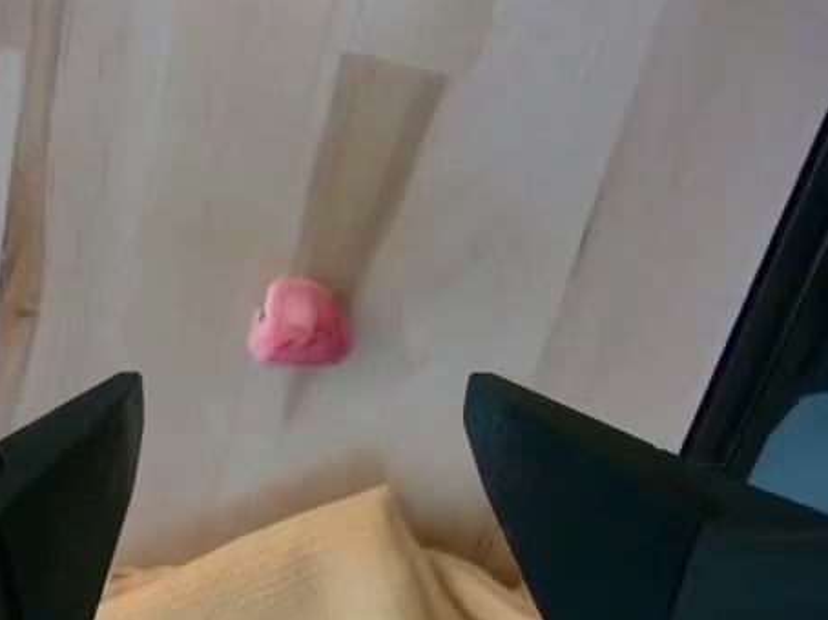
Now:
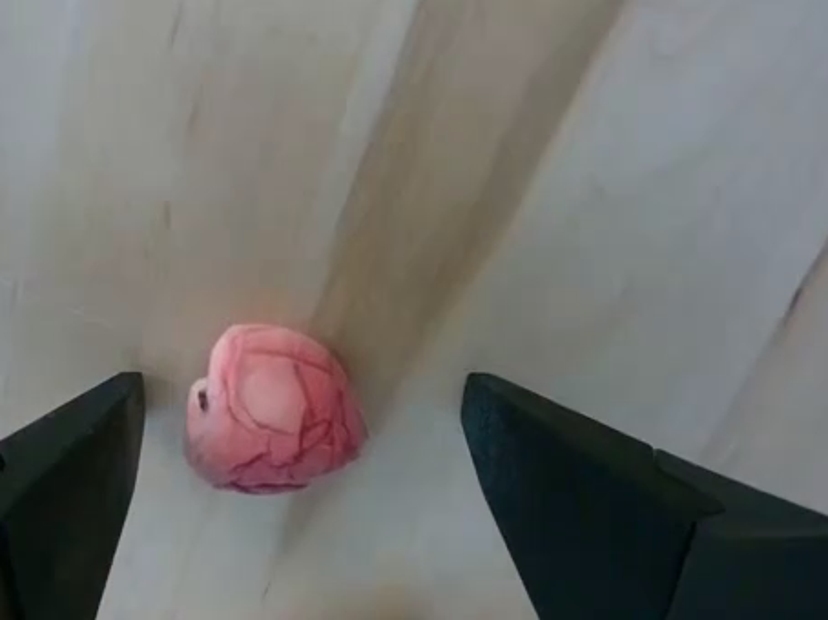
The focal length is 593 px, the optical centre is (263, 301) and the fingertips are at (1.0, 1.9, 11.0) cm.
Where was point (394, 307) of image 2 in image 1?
[343, 258]
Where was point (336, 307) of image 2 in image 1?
[307, 256]
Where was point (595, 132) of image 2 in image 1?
[444, 148]
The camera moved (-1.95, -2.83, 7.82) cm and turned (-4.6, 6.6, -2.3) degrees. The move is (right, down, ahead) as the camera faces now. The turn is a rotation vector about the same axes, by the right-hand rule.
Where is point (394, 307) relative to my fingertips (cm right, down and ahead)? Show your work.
Match in image 1: (343, 258)
Lens distortion: small
Without the rotation = (343, 258) rotated by (4.6, -6.6, 2.3) degrees = (277, 212)
Shift in x = 277 - 394 = -117 px
Pixels from centre = 277 - 263 = 14 px
Depth = (focal length * move right - pixels from centre * move ahead) / shift = (593 * (-1.95) - 14 * 7.82) / (-117) = (-1156.35 - 109.48) / (-117) = -1265.83 / (-117) = 10.8 cm
Right of the camera = (x - centre x) * depth / focal length = (394 - 263) * 10.8 / 593 = 2.4 cm
Down from the camera = (y - centre y) * depth / focal length = (307 - 301) * 10.8 / 593 = 0.1 cm
From the fingertips = (right, down, depth) - fingertips = (2.4, 0.1, 10.8) - (1.0, 1.9, 11.0) = (1.4, -1.8, -0.2) cm
Is that point where the fingertips would close? maybe
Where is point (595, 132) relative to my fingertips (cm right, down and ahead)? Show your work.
Match in image 1: (444, 148)
Lens distortion: small
Without the rotation = (444, 148) rotated by (4.6, -6.6, 2.3) degrees = (382, 107)
Shift in x = 382 - 595 = -213 px
Pixels from centre = 382 - 263 = 119 px
Depth = (focal length * move right - pixels from centre * move ahead) / shift = (593 * (-1.95) - 119 * 7.82) / (-213) = (-1156.35 - 930.58) / (-213) = -2086.93 / (-213) = 9.8 cm
Right of the camera = (x - centre x) * depth / focal length = (595 - 263) * 9.8 / 593 = 5.5 cm
Down from the camera = (y - centre y) * depth / focal length = (132 - 301) * 9.8 / 593 = -2.8 cm
From the fingertips = (right, down, depth) - fingertips = (5.5, -2.8, 9.8) - (1.0, 1.9, 11.0) = (4.5, -4.7, -1.2) cm
Is that point where the fingertips would close? no
